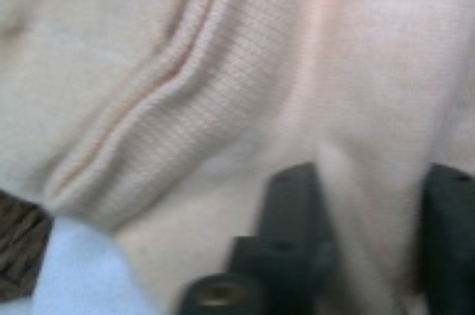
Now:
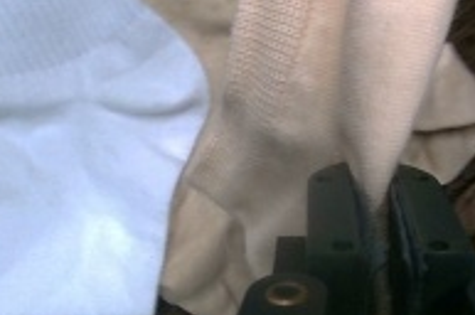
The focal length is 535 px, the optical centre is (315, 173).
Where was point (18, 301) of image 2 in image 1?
out of view
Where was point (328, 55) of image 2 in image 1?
moved
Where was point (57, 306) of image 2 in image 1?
out of view
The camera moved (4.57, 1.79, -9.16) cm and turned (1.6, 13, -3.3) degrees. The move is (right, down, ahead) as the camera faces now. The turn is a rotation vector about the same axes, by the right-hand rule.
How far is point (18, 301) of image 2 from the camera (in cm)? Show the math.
Match in image 1: out of view, so can't triangulate
Depth ≈ 19.1 cm
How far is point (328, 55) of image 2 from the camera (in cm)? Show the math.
Match in image 1: it moved, so can't triangulate
Depth ≈ 9.4 cm
